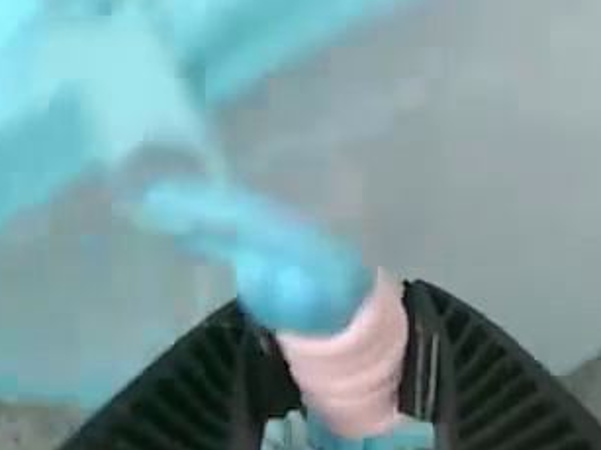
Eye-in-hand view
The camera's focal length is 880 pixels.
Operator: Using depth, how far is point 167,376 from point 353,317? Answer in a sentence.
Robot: The straight-line distance between point 167,376 and point 353,317 is 0.025 metres.
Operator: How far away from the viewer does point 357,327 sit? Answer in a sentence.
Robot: From where the picture was taken, point 357,327 is about 0.119 metres away.
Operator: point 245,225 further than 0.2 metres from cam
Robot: no
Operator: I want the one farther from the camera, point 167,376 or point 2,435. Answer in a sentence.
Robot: From the camera's viewpoint, the farther of point 167,376 and point 2,435 is point 2,435.
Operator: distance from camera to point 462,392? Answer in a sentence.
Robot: From the look of it, point 462,392 is 0.110 metres from the camera.
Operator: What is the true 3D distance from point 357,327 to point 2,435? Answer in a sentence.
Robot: The distance from point 357,327 to point 2,435 is 0.147 metres.
